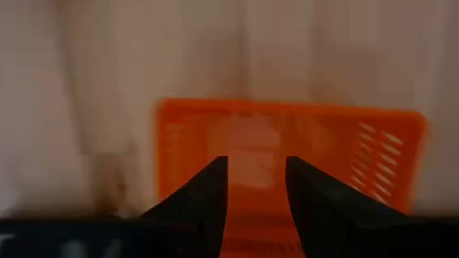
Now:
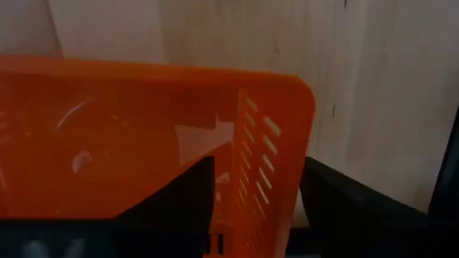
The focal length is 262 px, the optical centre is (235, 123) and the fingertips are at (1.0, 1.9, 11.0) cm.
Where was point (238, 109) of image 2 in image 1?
[357, 132]
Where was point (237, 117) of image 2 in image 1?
[356, 136]
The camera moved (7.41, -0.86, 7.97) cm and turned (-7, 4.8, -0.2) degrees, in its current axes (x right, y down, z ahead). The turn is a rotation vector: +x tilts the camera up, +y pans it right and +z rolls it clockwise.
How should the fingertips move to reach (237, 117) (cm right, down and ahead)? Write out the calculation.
In image 1: (356, 136)
Lens distortion: small
Without the rotation = (356, 136) rotated by (7, -4.8, 0.2) degrees = (330, 104)
Disparity in x = 330 - 237 = 93 px
Pixels from centre = 330 - 235 = 95 px
Depth = (focal length * move right - pixels from centre * move ahead) / disparity = (262 * 7.41 - 95 * 7.97) / 93 = (1941.42 - 757.15) / 93 = 1184.27 / 93 = 12.7 cm
Right of the camera = (x - centre x) * depth / focal length = (237 - 235) * 12.7 / 262 = 0.1 cm
Down from the camera = (y - centre y) * depth / focal length = (117 - 123) * 12.7 / 262 = -0.3 cm
Offset = (right, down, depth) - fingertips = (0.1, -0.3, 12.7) - (1.0, 1.9, 11.0) = (-0.9, -2.2, 1.7) cm
Between the fingers? no
